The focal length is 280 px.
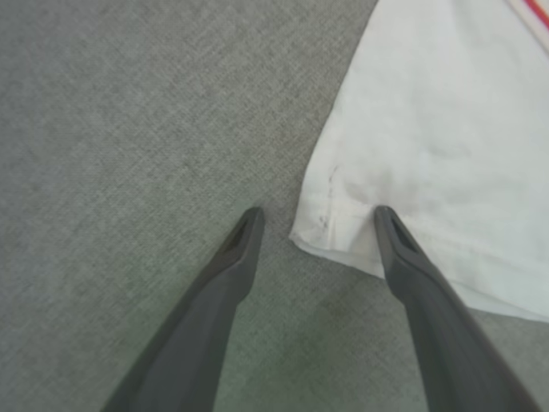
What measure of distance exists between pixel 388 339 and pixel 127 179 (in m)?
0.112

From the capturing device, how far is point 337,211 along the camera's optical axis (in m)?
0.097

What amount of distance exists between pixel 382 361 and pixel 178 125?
0.116m

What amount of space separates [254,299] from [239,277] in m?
0.026

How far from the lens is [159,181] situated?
0.337 feet

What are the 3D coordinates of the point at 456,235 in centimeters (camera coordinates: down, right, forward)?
(1.1, 6.8, 9.7)

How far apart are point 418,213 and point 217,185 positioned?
74 mm

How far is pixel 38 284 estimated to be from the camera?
109 millimetres

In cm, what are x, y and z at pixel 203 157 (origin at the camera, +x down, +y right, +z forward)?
(-1.7, -2.4, 10.1)

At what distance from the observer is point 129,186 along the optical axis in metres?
0.104

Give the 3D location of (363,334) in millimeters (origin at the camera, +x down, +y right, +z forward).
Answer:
(49, 34, 103)

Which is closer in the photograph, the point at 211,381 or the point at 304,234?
the point at 211,381

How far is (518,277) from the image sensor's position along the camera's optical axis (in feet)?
0.321

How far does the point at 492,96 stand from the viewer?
91 millimetres

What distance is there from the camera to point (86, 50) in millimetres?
103

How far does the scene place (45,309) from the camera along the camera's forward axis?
0.360 feet

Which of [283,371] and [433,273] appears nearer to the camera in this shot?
[433,273]

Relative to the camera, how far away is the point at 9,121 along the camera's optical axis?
0.107m

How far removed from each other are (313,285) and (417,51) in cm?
9.3

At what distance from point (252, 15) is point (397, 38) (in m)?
0.052

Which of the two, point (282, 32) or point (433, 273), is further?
point (282, 32)
